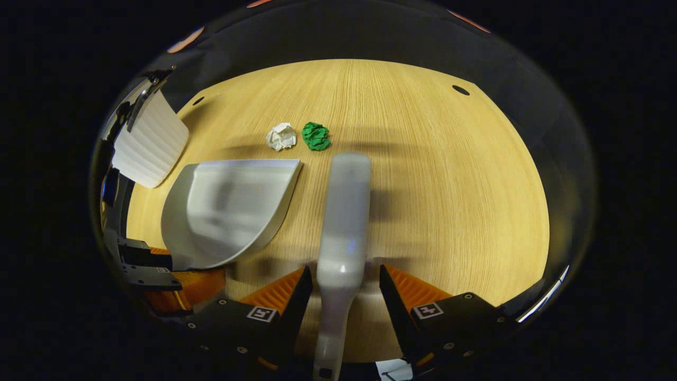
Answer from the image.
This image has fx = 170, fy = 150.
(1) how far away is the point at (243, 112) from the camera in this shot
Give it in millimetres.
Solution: 256 millimetres
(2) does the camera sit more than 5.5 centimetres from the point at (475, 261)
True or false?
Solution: true
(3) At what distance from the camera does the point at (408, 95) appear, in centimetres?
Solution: 25.3 centimetres
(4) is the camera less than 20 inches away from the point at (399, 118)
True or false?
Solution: true
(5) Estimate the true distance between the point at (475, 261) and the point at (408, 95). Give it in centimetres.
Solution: 32.6 centimetres
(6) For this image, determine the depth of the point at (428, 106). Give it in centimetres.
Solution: 23.7 centimetres
